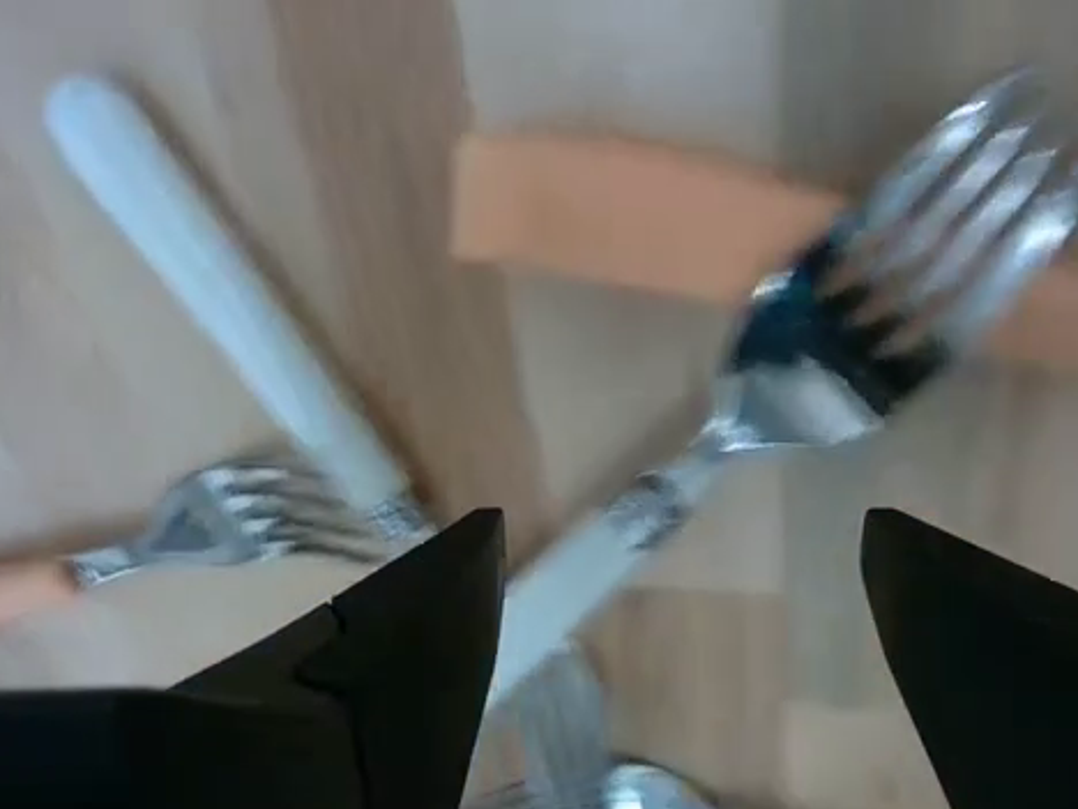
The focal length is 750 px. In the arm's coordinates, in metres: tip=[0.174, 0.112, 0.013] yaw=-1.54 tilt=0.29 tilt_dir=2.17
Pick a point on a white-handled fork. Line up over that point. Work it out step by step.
White-handled fork: at (793, 395)
Spot straight below the gripper: (708, 456)
Offset right in the image ≈ 0.013 m
Offset up in the image ≈ 0.020 m
Image right, in the arm's axes = (cos(yaw), sin(yaw)) = (cos(-1.54), sin(-1.54)) = (0.031, -1.000)
Image up, in the arm's axes = (-sin(yaw), cos(yaw)) = (1.000, 0.031)
Move = offset right × image right + offset up × image up = 0.013 × (0.031, -1.000) + 0.020 × (1.000, 0.031) = (0.020, -0.012) m
Target = tip + move = (0.174, 0.112) + (0.020, -0.012) = (0.194, 0.100) m
Length of the move = √(0.020² + (-0.012)²) = 0.023 m
Lined up already (within 0.02 m)? 0.023 ≥ 0.02, so no
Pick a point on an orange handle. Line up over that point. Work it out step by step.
Orange handle: at (632, 222)
Spot straight below the gripper: (708, 456)
Offset right in the image ≈ -0.013 m
Offset up in the image ≈ 0.041 m
Image right, in the arm's axes = (cos(yaw), sin(yaw)) = (cos(-1.54), sin(-1.54)) = (0.031, -1.000)
Image up, in the arm's axes = (-sin(yaw), cos(yaw)) = (1.000, 0.031)
Move = offset right × image right + offset up × image up = -0.013 × (0.031, -1.000) + 0.041 × (1.000, 0.031) = (0.041, 0.014) m
Target = tip + move = (0.174, 0.112) + (0.041, 0.014) = (0.215, 0.126) m
Length of the move = √(0.041² + 0.014²) = 0.043 m
Lined up already (within 0.02 m)? 0.043 ≥ 0.02, so no
